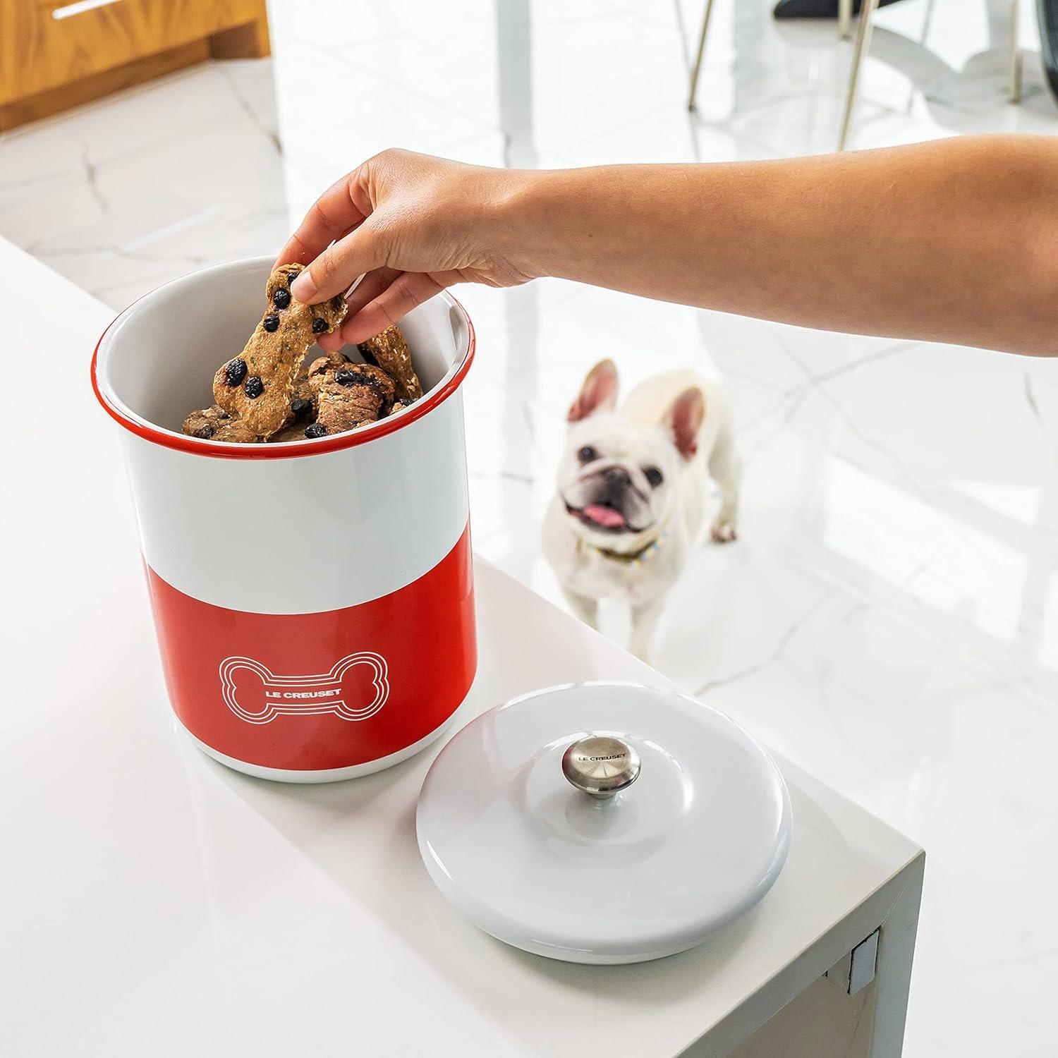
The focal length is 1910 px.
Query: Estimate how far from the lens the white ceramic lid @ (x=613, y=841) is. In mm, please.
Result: That's 922 millimeters.
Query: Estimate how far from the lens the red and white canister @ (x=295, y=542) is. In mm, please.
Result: That's 917 millimeters.
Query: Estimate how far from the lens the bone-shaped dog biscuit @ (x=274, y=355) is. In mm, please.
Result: That's 978 millimeters.
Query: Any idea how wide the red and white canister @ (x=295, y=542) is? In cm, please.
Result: I'd put it at 16.7 centimeters.
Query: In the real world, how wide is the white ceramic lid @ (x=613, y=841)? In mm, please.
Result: It measures about 180 millimeters.
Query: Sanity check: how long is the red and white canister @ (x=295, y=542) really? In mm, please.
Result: Roughly 264 millimeters.
